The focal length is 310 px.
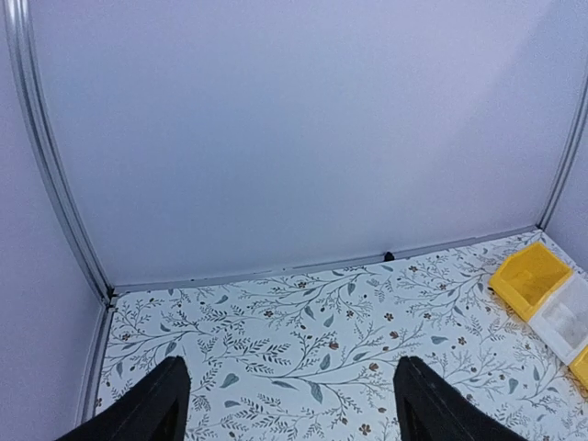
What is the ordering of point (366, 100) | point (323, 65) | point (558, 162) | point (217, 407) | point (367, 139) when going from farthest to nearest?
point (558, 162)
point (367, 139)
point (366, 100)
point (323, 65)
point (217, 407)

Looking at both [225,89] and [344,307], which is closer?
[225,89]

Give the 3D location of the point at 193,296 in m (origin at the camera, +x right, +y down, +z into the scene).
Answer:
(-0.185, 0.152, 0.561)

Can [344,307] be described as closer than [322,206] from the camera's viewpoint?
Yes

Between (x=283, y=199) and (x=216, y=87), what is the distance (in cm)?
22.7

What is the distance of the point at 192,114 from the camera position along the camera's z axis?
439mm

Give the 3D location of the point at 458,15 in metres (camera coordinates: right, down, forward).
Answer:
(0.288, -0.346, 0.409)

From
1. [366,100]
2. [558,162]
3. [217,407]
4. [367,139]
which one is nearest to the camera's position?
[217,407]

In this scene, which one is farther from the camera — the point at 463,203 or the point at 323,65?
the point at 463,203

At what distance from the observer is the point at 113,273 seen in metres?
0.572

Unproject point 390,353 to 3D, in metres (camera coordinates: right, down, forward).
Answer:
(0.162, 0.222, 0.458)

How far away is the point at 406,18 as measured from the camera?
1.336ft

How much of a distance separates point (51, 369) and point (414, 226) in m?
0.745

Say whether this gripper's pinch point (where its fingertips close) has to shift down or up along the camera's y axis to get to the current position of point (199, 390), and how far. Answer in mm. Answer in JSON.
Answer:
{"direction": "down", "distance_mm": 207}

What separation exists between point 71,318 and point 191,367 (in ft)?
0.786

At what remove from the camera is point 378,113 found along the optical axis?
0.494 meters

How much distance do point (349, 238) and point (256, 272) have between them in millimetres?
203

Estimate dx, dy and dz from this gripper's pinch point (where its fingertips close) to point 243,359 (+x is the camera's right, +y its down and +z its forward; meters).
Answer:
(-0.076, 0.174, 0.360)

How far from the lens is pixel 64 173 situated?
1.429ft

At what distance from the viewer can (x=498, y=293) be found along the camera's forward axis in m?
0.515

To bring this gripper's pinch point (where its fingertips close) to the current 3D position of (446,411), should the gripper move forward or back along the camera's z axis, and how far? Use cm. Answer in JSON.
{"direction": "back", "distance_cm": 3.5}

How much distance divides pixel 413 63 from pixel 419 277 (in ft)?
1.346

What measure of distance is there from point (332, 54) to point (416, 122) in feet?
0.658

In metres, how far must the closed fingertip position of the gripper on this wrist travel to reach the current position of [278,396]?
0.372

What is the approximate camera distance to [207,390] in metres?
0.404

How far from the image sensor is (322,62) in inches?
17.01

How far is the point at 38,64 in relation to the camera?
0.330 m
